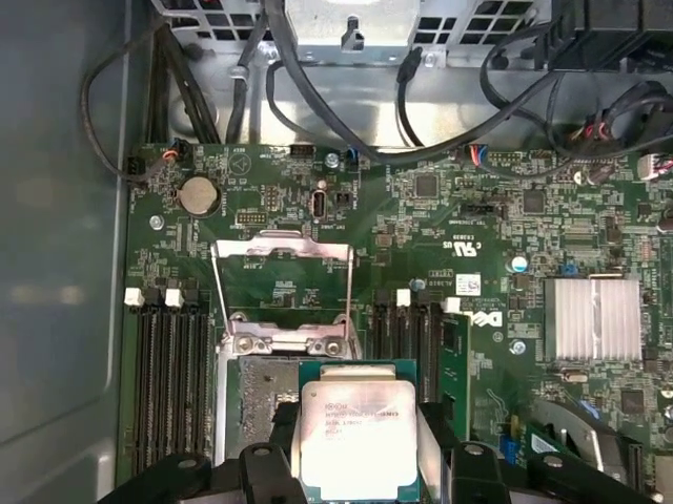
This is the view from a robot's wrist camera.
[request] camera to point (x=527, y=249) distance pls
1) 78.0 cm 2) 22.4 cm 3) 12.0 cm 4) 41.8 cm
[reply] 2
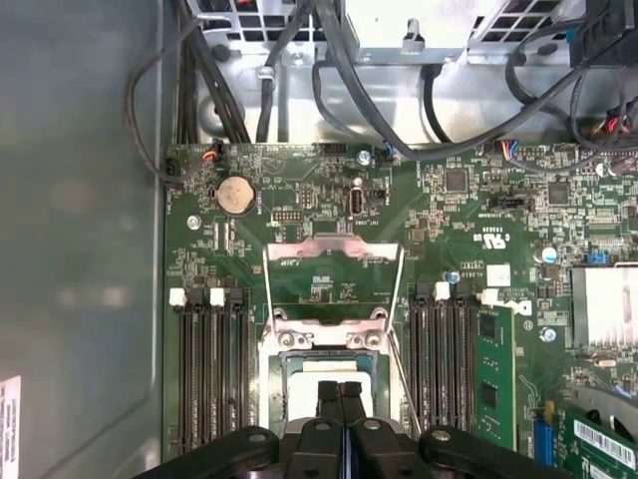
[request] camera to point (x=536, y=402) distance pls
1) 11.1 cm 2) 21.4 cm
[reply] 2
